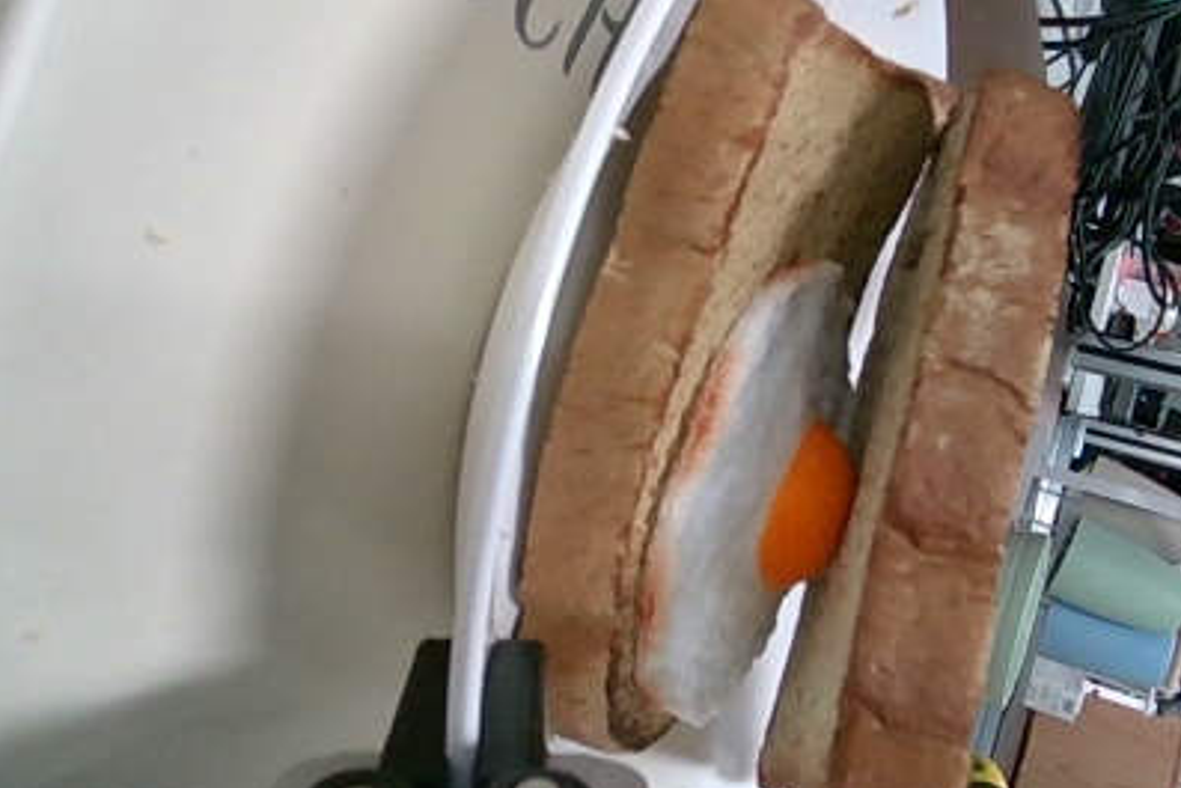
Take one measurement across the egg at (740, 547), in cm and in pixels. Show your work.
Actual size ~ 8.6 cm
Endpoints: (682, 716), (838, 267)
Size in the image = sqrt((838 - 682)**2 + (716 - 267)**2) = 475 px
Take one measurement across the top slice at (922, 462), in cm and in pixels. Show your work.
Actual size ~ 2.6 cm
Endpoints: (863, 450), (1025, 485)
Size in the image = sqrt((1025 - 863)**2 + (485 - 450)**2) = 166 px
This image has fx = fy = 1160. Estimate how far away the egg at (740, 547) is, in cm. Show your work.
Distance = focal length * actual size / size in the image = 1160 * 8.6 / 475 = 21.0 cm
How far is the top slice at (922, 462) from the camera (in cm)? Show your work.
Distance = focal length * actual size / size in the image = 1160 * 2.6 / 166 = 18.2 cm
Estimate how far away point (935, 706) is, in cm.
16.4
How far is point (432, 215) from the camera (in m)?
0.167
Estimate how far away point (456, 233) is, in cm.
17.3
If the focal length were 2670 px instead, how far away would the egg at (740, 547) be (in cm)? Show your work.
Distance = focal length * actual size / size in the image = 2670 * 8.6 / 475 = 48.3 cm
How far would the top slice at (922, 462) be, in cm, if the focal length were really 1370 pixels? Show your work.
Distance = focal length * actual size / size in the image = 1370 * 2.6 / 166 = 21.5 cm
